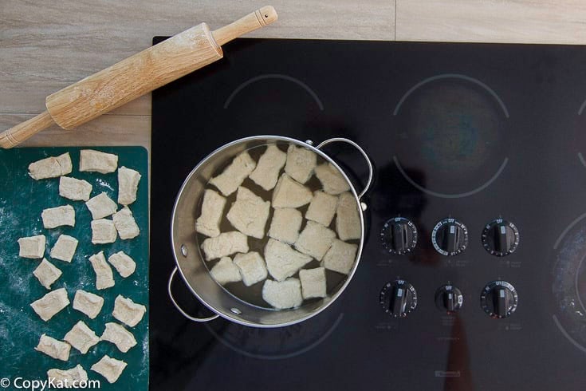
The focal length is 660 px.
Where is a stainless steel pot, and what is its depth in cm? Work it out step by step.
Pixel: (196, 262)
Edges: (206, 321), (284, 137)
Apparent size = sqrt((284 - 206)**2 + (321 - 137)**2) = 200 px
True size ~ 27.1 cm
Depth = focal length * true size / apparent size = 660 * 27.1 / 200 = 89.4 cm
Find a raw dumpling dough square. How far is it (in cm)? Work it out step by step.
Pixel: (249, 213)
Edges: (240, 187), (257, 238)
Apparent size = sqrt((257 - 240)**2 + (238 - 187)**2) = 54 px
True size ~ 7.5 cm
Depth = focal length * true size / apparent size = 660 * 7.5 / 54 = 91.7 cm
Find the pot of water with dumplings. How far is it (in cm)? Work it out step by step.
Pixel: (260, 242)
Edges: (169, 289), (371, 179)
Apparent size = sqrt((371 - 169)**2 + (289 - 179)**2) = 230 px
True size ~ 31.9 cm
Depth = focal length * true size / apparent size = 660 * 31.9 / 230 = 91.5 cm
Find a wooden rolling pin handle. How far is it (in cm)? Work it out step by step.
Pixel: (245, 25)
Edges: (214, 39), (276, 11)
Apparent size = sqrt((276 - 214)**2 + (39 - 11)**2) = 68 px
True size ~ 8.9 cm
Depth = focal length * true size / apparent size = 660 * 8.9 / 68 = 86.4 cm
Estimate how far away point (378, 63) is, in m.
0.911
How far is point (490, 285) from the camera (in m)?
0.891
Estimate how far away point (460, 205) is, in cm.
90.1
